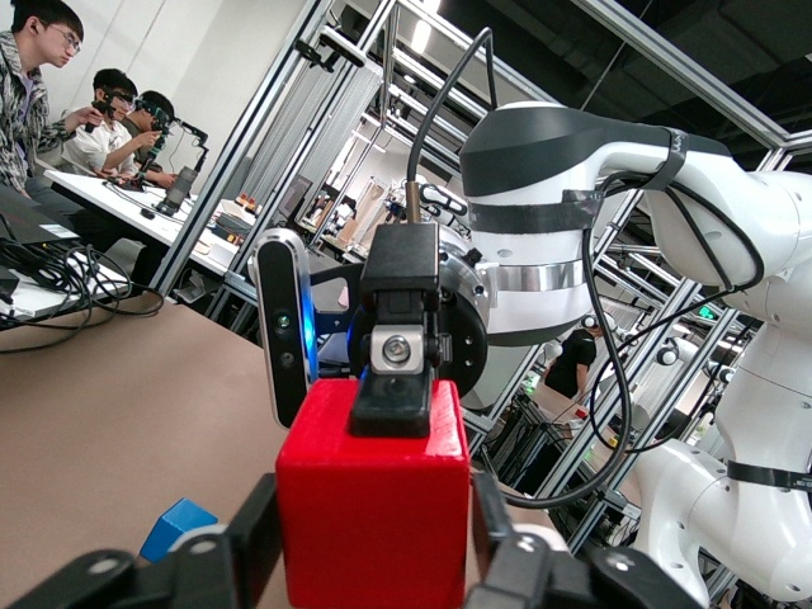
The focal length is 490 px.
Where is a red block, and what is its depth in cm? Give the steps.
Position in the image: (373, 508)
Edges: (278, 494), (467, 494)
Size in pixels = 467 - 278 = 189 px
Physical size ~ 5.0 cm
Distance from the camera = focal length * physical size / size in pixels = 490 * 5.0 / 189 = 13.0 cm
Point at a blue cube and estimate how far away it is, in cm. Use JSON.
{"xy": [184, 517], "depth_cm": 54.6}
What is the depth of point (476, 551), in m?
0.14
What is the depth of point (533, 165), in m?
0.36
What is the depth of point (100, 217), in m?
1.93
